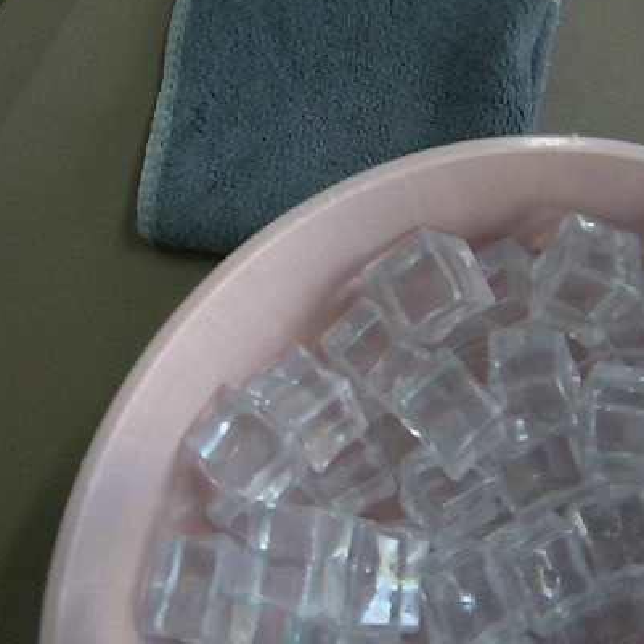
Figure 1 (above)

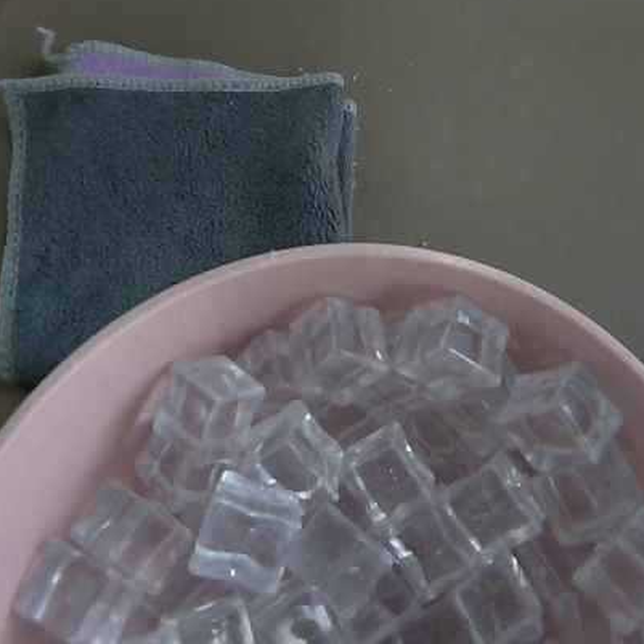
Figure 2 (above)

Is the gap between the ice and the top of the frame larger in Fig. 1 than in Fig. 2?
no
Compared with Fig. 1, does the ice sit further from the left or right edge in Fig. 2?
right
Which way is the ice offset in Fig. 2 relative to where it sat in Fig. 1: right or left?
left
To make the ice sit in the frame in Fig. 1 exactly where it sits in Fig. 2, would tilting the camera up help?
yes
